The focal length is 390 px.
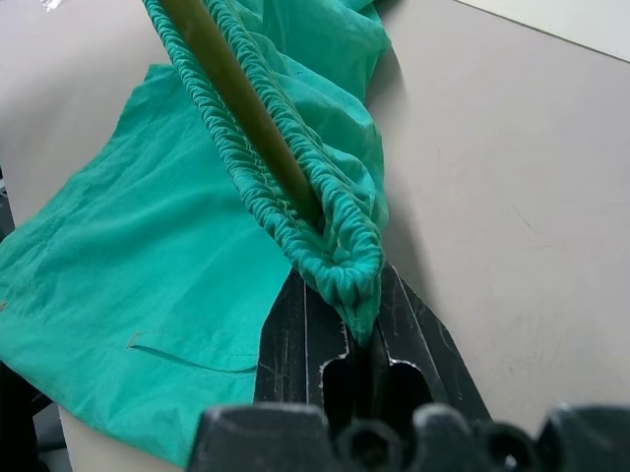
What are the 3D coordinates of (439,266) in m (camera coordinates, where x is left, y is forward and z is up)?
(-0.060, 0.185, -0.015)

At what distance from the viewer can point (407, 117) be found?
24.4 centimetres

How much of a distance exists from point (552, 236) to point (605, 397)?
7.0cm

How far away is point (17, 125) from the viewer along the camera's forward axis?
382 mm

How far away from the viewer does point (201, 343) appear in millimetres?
178

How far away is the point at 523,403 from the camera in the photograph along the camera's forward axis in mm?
149

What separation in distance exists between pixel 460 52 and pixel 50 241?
29.9 centimetres

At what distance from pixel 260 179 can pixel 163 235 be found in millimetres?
166

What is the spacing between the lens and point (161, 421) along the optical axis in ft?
0.519

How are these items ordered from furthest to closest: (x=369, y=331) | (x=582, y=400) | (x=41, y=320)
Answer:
(x=41, y=320), (x=582, y=400), (x=369, y=331)

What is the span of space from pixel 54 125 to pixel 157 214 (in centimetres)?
22.7

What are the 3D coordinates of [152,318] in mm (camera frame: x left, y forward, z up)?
(81, 194, -42)

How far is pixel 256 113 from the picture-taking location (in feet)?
0.222

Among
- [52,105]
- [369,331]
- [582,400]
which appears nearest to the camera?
[369,331]

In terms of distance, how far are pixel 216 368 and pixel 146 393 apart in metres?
0.034

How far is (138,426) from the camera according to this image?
0.162 m

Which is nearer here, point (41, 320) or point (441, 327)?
point (441, 327)

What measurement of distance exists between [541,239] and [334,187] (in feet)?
0.498

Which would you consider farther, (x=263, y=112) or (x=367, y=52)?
(x=367, y=52)

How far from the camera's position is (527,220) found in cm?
18.7

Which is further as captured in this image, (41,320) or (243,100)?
(41,320)

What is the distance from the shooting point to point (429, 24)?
11.52 inches

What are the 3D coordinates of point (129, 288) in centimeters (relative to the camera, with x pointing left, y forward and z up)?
(10.0, 21.0, -2.9)
